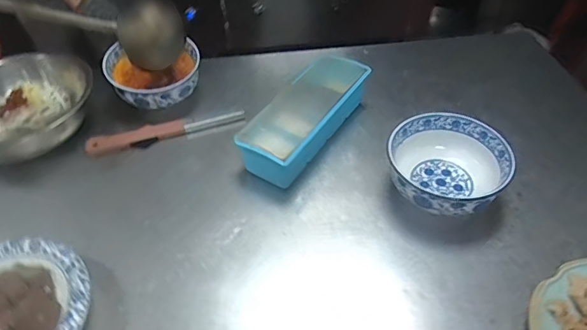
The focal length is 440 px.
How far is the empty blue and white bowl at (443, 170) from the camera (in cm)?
65.5
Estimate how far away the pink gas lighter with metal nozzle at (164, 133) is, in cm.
78.1
